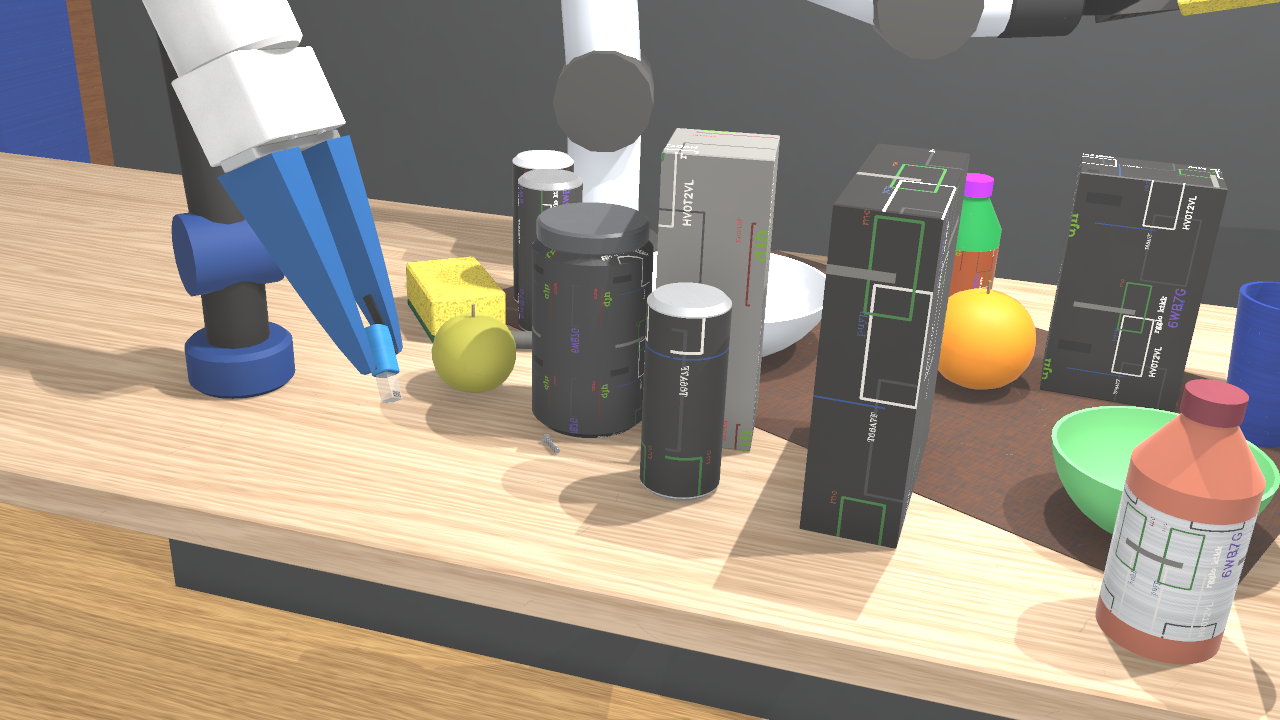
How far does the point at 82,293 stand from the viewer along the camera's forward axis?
1071 millimetres

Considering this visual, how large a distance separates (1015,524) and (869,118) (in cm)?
80.1

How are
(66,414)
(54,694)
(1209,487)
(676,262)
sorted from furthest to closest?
(54,694) → (66,414) → (676,262) → (1209,487)

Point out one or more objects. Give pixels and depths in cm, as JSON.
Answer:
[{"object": "sponge", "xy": [451, 291], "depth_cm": 99.8}, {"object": "box", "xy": [881, 340], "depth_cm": 68.4}]

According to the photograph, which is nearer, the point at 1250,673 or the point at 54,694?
the point at 1250,673

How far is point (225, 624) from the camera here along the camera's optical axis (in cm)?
201.8

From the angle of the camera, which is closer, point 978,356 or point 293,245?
point 293,245

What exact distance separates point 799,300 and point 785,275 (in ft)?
0.106

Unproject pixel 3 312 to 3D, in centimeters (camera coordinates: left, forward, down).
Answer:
(54.4, 102.4, -4.1)

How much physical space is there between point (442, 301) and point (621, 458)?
9.63 inches

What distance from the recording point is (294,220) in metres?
0.603

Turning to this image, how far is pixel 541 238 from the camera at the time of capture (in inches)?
31.91

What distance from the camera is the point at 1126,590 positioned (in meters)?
0.642

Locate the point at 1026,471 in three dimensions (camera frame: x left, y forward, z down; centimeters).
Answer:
(-26.7, 82.8, 7.7)

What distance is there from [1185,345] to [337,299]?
633 millimetres

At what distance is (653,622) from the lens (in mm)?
680

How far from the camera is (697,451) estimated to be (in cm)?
75.9

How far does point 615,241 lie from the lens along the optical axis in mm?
793
